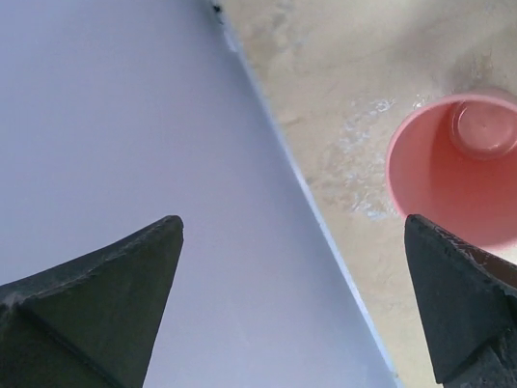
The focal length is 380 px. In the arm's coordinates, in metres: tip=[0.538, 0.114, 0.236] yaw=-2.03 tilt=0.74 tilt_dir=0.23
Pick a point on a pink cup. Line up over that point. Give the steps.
Pink cup: at (475, 165)
Where the gripper would land: (424, 128)
Gap right in the image ≈ 0.046 m
Gap up in the image ≈ -0.023 m
Image right, in the arm's axes = (cos(yaw), sin(yaw)) = (cos(-2.03), sin(-2.03)) = (-0.443, -0.896)
Image up, in the arm's axes = (-sin(yaw), cos(yaw)) = (0.896, -0.443)
Move = gap right × image right + gap up × image up = 0.046 × (-0.443, -0.896) + (-0.023) × (0.896, -0.443) = (-0.041, -0.031) m
Goal = tip + move = (0.538, 0.114) + (-0.041, -0.031) = (0.497, 0.083) m
Distance to move = √((-0.041)² + (-0.031)²) = 0.051 m
Already lined up (within 0.02 m)? 0.051 ≥ 0.02, so no
